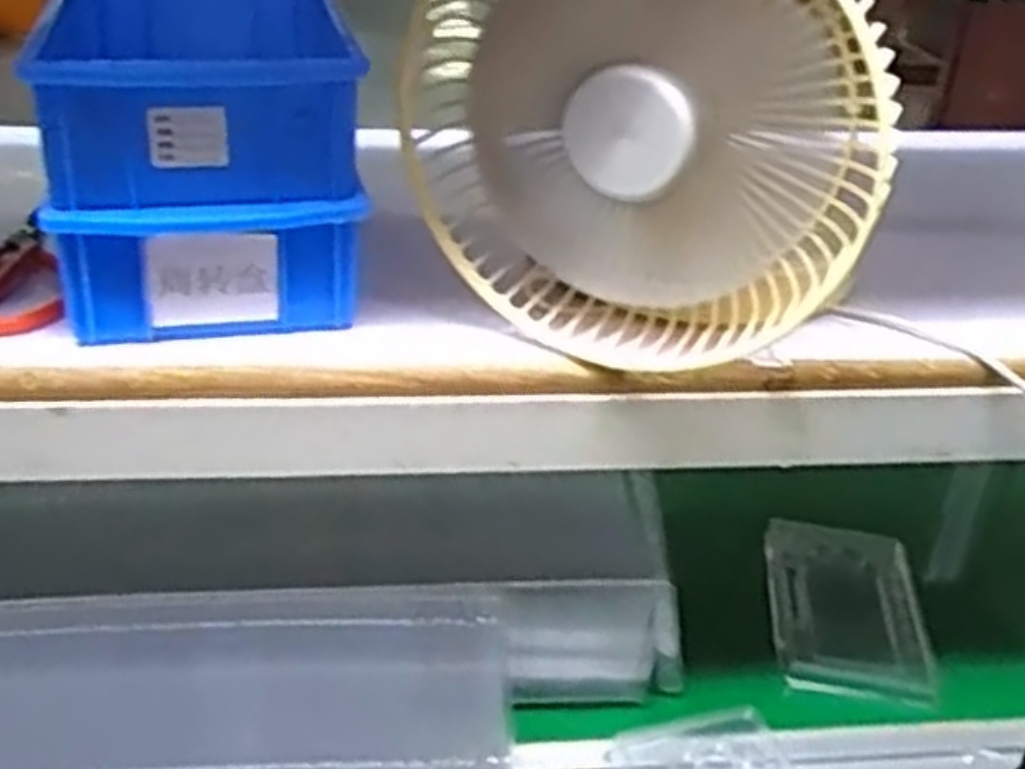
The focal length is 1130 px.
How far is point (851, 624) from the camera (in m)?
0.673
